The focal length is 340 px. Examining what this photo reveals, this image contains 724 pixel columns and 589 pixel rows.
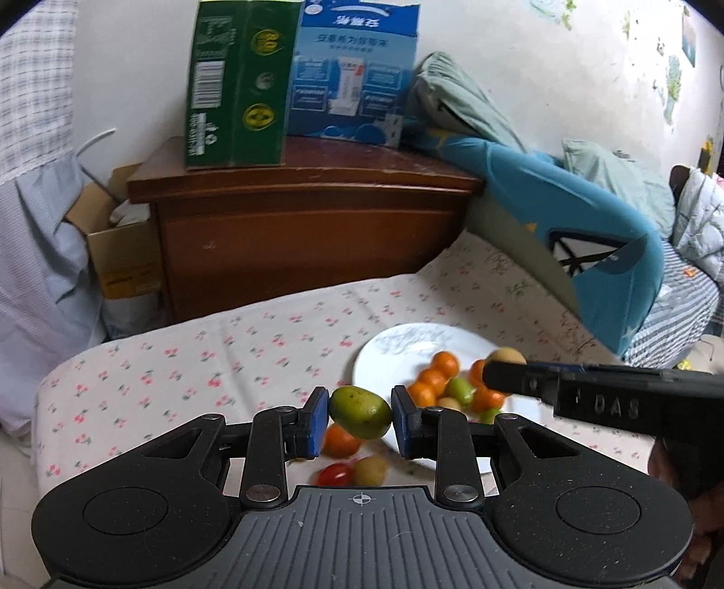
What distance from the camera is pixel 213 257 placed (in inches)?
15.88

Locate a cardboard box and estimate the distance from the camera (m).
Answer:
(120,254), 0.447 m

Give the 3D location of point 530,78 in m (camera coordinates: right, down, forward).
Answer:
(0.530, -0.742, 0.777)

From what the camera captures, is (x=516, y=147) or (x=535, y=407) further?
(x=516, y=147)

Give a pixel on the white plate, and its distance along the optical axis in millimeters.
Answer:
[398, 349], 383 millimeters

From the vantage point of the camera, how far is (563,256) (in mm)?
370

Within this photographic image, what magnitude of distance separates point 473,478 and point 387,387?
0.28 m

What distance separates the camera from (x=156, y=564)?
0.118ft

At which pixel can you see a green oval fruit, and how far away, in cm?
[361,411], 13.8 cm

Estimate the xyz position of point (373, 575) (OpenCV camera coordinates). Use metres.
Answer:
(0.002, 0.040, 0.041)

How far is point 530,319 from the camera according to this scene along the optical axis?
0.42m

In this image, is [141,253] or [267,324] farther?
[141,253]

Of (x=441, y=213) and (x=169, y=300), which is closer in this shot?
(x=169, y=300)

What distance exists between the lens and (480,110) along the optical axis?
1.629ft

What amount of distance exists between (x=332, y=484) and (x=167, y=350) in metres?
0.23

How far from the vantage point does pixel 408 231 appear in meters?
0.50

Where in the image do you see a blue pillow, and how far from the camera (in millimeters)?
(588,236), 334 millimeters

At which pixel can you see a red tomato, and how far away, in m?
(334, 475), 0.244 m

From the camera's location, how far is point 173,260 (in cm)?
38.1

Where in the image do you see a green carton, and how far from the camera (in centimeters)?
(240,86), 28.3 centimeters

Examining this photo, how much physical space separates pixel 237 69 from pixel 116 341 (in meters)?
0.33

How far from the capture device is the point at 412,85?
20.74 inches

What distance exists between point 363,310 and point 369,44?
0.49m
